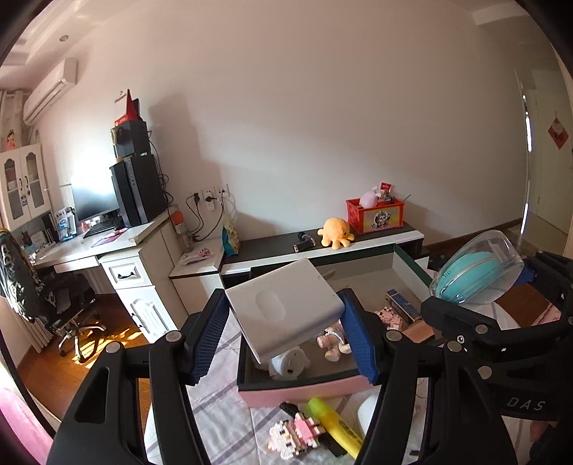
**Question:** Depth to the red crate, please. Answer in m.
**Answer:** 1.225 metres

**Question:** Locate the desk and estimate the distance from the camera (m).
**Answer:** <107, 247>, 0.840 metres

